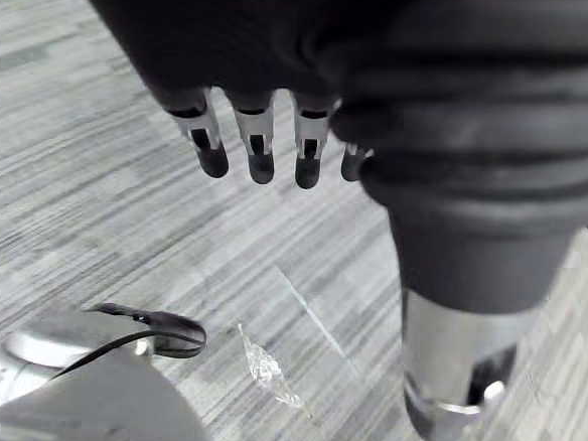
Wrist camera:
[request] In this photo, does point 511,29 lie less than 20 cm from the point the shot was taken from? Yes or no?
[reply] Yes
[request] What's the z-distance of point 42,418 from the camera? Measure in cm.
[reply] The depth is 14.3 cm.
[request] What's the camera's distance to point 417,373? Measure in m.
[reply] Somewhere near 0.127 m.
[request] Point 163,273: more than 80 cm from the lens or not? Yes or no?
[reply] No
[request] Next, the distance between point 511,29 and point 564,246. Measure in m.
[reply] Roughly 0.061 m.
